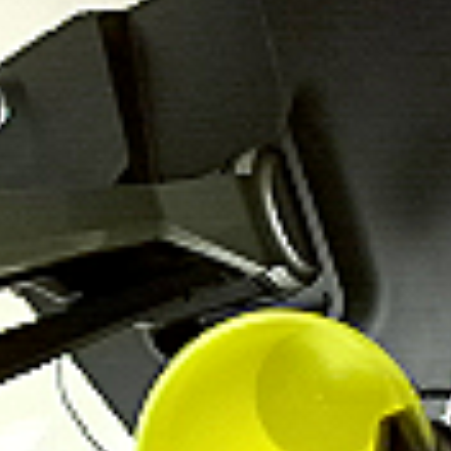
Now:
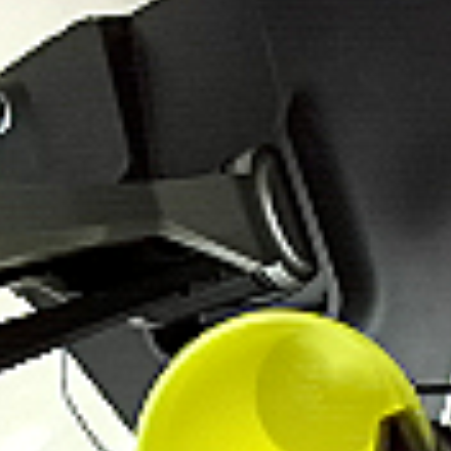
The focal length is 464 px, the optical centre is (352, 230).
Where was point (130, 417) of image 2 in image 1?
[130, 418]
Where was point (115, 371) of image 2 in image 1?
[115, 373]
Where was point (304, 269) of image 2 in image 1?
[308, 271]
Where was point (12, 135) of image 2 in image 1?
[7, 130]
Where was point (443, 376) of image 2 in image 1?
[446, 382]
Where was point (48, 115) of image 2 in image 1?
[45, 111]
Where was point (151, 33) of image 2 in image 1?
[149, 28]
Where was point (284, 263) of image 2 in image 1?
[288, 268]
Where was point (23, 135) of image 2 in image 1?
[18, 131]
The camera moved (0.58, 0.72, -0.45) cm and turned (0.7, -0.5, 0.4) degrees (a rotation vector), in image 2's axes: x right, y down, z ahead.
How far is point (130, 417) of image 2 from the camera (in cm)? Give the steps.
Match in image 1: (130, 418)
Lens distortion: small
With the camera's turn undone = (130, 418) rotated by (-0.7, 0.5, -0.4) degrees = (135, 425)
Shift in y = 425 - 417 = 8 px, too small to triangulate
Depth by eye ≈ 51.0 cm
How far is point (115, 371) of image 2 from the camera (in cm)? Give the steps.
Match in image 1: (115, 373)
Lens distortion: small
With the camera's turn undone = (115, 373) rotated by (-0.7, 0.5, -0.4) degrees = (120, 380)
Shift in y = 380 - 371 = 9 px, too small to triangulate
Depth by eye ≈ 51.6 cm
